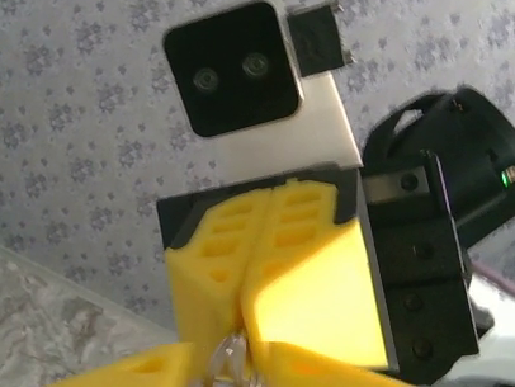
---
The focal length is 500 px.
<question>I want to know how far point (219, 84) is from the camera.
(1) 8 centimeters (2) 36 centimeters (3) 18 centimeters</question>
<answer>(3) 18 centimeters</answer>
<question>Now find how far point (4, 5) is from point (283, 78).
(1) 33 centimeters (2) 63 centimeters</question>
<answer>(2) 63 centimeters</answer>
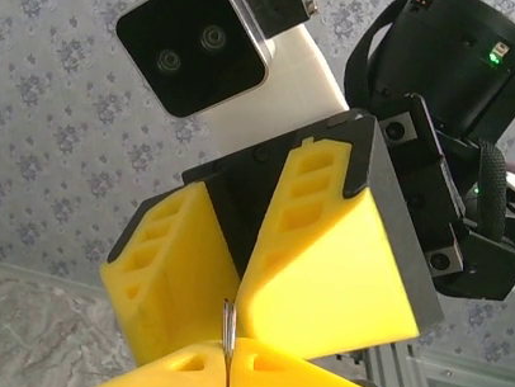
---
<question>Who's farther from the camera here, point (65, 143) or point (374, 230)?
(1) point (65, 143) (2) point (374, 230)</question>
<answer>(1) point (65, 143)</answer>
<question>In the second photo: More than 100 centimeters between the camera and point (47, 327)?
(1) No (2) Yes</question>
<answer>(1) No</answer>
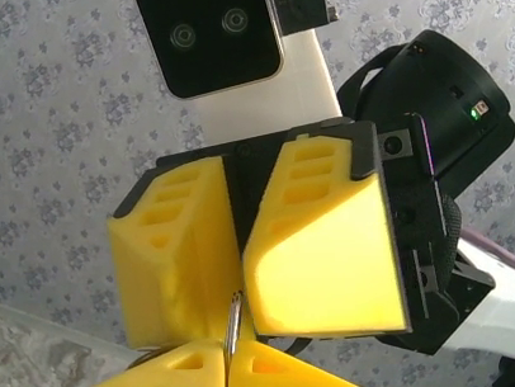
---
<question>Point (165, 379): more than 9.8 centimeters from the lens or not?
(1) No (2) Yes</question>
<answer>(1) No</answer>
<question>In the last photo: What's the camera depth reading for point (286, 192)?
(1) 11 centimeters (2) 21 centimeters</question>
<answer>(1) 11 centimeters</answer>
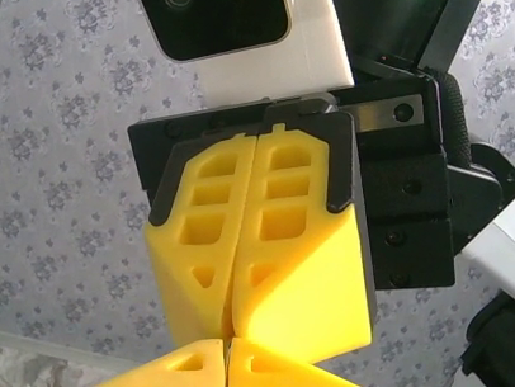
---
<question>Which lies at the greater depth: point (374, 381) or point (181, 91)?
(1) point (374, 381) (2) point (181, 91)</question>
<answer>(1) point (374, 381)</answer>
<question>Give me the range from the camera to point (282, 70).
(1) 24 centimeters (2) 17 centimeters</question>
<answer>(2) 17 centimeters</answer>
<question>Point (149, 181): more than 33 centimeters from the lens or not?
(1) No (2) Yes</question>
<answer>(1) No</answer>
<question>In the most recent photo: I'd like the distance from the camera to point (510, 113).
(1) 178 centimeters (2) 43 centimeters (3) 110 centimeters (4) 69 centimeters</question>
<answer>(4) 69 centimeters</answer>
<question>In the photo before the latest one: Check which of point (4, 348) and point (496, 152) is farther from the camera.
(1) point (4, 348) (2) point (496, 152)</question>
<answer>(1) point (4, 348)</answer>
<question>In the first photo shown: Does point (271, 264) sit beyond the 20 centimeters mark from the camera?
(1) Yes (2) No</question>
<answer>(2) No</answer>
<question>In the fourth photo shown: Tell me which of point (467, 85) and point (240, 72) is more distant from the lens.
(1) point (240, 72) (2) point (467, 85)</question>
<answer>(2) point (467, 85)</answer>
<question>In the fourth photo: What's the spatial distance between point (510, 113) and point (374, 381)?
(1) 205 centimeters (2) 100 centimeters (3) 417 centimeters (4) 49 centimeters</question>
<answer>(4) 49 centimeters</answer>
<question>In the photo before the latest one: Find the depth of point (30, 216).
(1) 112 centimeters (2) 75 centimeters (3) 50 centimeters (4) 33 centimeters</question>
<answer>(2) 75 centimeters</answer>
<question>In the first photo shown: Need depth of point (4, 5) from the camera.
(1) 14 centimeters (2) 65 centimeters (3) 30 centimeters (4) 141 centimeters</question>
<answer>(2) 65 centimeters</answer>
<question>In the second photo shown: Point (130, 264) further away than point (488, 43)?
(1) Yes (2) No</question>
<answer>(2) No</answer>
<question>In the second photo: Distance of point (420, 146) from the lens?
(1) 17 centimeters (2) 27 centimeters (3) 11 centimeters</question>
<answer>(1) 17 centimeters</answer>
